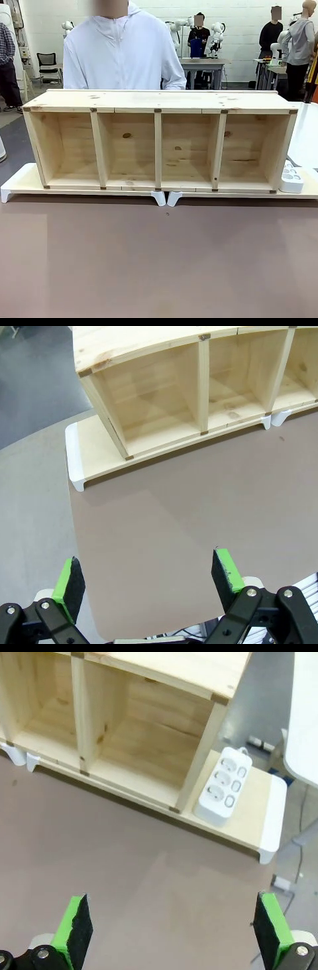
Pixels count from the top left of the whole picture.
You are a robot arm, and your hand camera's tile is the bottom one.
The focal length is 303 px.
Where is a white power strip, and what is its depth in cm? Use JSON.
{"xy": [223, 786], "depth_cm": 58.5}
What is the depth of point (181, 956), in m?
0.503
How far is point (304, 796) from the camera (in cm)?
195.0
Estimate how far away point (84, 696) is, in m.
0.417
